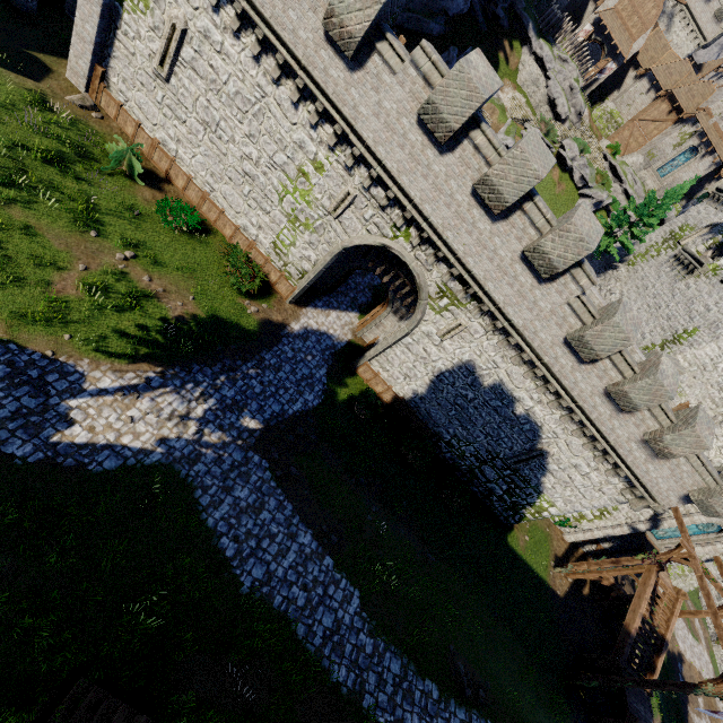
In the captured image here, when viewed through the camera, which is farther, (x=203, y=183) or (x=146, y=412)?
(x=203, y=183)

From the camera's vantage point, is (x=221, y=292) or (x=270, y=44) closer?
(x=270, y=44)

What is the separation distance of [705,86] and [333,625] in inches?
2409

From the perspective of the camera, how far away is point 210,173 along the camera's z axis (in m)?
16.7

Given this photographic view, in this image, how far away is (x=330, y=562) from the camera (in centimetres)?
1300

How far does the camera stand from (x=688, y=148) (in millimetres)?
39875

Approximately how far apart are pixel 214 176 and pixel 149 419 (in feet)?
37.6

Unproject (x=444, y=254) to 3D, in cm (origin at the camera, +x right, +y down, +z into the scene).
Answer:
(345, -443, 1502)

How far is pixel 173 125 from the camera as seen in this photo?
630 inches

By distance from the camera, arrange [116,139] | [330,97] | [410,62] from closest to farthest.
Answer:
[410,62]
[330,97]
[116,139]

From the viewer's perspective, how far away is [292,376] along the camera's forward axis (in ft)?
55.6

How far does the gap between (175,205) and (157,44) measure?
5880mm

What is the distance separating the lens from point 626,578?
1195 inches

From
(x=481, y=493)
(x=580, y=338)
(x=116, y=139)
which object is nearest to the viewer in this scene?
(x=580, y=338)

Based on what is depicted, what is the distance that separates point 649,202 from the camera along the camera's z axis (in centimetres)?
2917

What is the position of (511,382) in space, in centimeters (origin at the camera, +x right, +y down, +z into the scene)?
(716, 100, 1730)

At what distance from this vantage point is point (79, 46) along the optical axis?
1498 cm

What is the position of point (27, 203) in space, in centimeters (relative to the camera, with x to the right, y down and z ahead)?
(-1162, -549, 1259)

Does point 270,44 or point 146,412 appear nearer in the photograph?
point 146,412

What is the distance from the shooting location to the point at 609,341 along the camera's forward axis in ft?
45.0

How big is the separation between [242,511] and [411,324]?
34.6ft

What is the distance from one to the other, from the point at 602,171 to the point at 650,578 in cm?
4252

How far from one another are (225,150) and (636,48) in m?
51.9
